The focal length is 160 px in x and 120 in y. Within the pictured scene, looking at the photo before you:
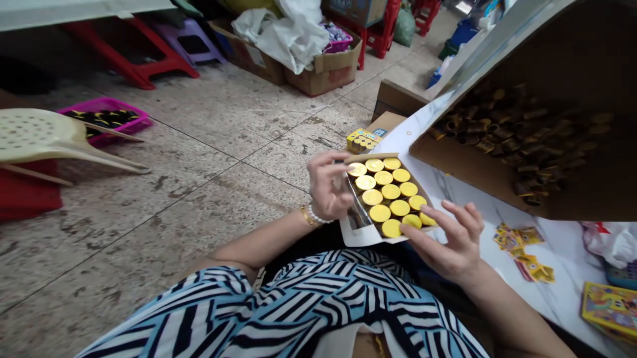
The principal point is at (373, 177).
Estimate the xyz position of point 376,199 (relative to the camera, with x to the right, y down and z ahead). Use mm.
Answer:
(5, 44, 243)

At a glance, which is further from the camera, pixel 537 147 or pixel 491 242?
pixel 537 147

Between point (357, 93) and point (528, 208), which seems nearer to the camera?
point (528, 208)

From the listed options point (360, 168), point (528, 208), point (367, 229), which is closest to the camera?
point (367, 229)

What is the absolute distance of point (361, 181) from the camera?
252 millimetres

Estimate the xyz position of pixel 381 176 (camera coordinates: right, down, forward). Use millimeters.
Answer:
(13, -3, 262)

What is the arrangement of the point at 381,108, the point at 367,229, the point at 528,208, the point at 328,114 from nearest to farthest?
the point at 367,229
the point at 528,208
the point at 381,108
the point at 328,114

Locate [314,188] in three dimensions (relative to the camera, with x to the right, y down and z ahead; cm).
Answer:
(-8.1, 2.1, 22.1)

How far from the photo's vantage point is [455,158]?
0.454m

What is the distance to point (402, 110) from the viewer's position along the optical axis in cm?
102.1

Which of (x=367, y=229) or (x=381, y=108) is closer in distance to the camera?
(x=367, y=229)

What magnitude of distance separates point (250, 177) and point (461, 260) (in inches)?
45.27

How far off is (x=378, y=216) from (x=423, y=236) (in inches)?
2.69

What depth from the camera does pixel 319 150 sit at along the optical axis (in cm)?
108.7

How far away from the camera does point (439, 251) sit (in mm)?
186

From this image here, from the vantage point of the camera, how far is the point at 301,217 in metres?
0.271

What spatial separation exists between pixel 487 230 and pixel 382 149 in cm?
35.3

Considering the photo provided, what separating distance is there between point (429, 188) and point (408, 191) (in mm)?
144

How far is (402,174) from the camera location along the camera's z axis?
0.894 ft

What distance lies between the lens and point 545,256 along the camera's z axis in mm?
401

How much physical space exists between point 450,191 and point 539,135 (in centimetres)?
31.2

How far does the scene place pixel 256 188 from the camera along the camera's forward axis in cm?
94.2

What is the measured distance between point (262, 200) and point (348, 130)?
0.850 metres
